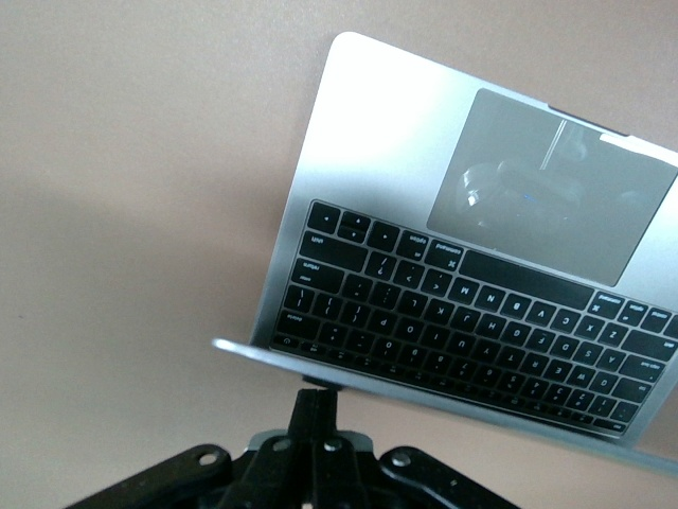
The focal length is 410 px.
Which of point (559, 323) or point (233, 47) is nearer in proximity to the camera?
point (233, 47)

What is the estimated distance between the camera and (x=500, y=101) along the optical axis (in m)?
0.229

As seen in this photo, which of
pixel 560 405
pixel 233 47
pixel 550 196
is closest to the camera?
pixel 233 47

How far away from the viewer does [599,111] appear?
0.238 m

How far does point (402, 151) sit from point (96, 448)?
1.004 ft

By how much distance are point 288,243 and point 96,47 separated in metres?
0.149

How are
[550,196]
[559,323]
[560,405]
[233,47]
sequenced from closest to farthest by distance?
[233,47]
[550,196]
[559,323]
[560,405]

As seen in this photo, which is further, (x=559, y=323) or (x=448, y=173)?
(x=559, y=323)

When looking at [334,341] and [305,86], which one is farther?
[334,341]

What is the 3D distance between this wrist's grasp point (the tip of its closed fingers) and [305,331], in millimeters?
109

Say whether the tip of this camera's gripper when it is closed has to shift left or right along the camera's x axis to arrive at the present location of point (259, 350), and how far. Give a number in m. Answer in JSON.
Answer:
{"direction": "left", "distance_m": 0.046}

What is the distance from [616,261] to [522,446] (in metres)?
0.157

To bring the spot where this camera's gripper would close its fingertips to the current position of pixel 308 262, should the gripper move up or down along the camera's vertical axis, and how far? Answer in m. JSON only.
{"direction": "up", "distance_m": 0.060}

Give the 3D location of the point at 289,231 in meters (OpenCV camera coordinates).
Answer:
(-0.032, -0.017, 0.250)

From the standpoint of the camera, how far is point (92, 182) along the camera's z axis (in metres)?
0.243

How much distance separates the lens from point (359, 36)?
21.7 cm

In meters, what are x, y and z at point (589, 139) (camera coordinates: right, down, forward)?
(0.144, -0.070, 0.237)

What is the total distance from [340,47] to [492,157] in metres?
0.105

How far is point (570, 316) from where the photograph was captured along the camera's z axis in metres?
0.273

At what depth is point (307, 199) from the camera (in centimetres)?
24.4

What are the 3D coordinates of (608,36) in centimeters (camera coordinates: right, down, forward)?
(14.7, -12.3, 22.5)

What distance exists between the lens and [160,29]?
21.8 centimetres

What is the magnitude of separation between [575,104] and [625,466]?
11.11 inches

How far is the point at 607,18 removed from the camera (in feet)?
0.730

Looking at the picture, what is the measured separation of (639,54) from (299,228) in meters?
0.216

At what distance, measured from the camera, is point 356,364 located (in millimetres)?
281

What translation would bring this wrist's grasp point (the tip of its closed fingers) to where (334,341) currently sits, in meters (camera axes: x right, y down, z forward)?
(0.005, -0.007, 0.111)
